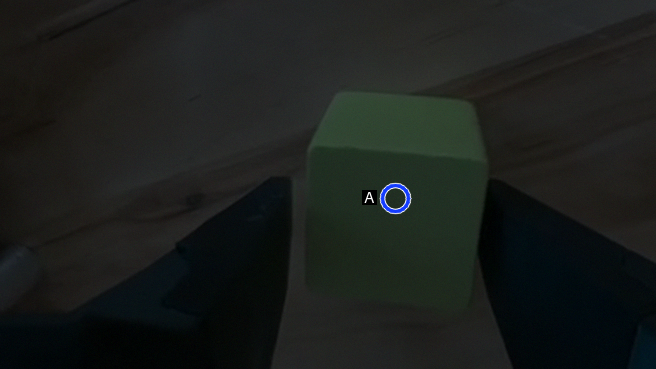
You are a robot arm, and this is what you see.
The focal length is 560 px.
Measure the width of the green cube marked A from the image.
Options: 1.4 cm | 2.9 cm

2.9 cm

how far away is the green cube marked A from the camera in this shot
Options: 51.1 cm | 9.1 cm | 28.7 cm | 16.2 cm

9.1 cm

